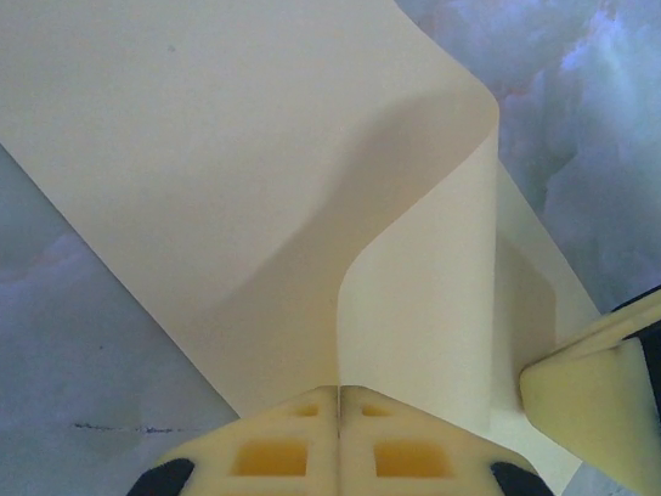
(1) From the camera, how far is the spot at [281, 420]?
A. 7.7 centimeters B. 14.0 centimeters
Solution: A
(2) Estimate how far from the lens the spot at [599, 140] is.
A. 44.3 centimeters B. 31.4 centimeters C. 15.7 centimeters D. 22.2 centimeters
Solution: C
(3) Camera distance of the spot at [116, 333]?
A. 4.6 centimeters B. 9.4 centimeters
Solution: B
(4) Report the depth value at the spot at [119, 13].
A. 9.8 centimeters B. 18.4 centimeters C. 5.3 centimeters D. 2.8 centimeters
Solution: A
